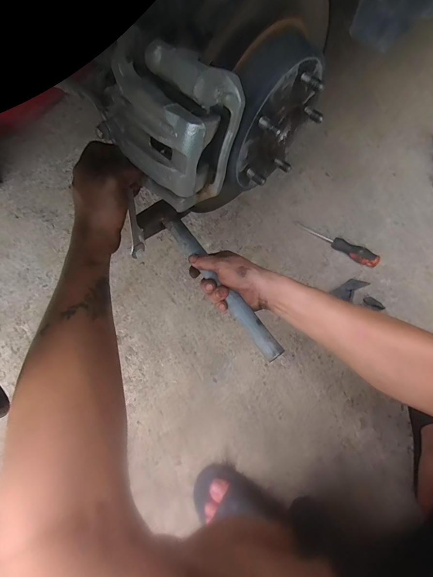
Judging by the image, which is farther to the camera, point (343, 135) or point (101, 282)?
point (343, 135)

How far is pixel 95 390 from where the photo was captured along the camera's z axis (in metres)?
0.225

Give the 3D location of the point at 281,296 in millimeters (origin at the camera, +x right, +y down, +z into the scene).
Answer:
(86, 11, 427)

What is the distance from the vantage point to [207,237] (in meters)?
0.729

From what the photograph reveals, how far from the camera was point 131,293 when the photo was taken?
685mm

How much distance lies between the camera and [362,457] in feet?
1.868

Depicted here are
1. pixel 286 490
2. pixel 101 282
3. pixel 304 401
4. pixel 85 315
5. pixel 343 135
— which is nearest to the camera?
pixel 85 315

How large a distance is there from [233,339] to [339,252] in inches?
12.03

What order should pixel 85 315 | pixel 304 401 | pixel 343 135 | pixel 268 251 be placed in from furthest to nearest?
pixel 343 135, pixel 268 251, pixel 304 401, pixel 85 315

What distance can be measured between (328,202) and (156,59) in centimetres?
58.0

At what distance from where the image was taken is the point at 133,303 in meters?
0.676

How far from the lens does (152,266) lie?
2.302 ft

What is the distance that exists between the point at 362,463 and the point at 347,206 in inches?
21.19

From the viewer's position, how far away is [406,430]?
1.931ft

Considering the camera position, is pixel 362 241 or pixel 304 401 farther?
pixel 362 241

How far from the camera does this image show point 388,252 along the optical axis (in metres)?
0.719

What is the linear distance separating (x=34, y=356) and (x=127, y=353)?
16.56 inches

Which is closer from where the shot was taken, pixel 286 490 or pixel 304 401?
pixel 286 490

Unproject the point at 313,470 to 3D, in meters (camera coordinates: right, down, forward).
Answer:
(0.168, 0.316, 0.559)

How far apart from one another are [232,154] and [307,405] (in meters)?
0.472

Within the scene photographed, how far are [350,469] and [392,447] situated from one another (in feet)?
0.294

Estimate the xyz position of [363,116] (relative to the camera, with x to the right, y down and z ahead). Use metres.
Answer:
(0.369, -0.432, 0.811)

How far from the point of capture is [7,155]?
795 millimetres
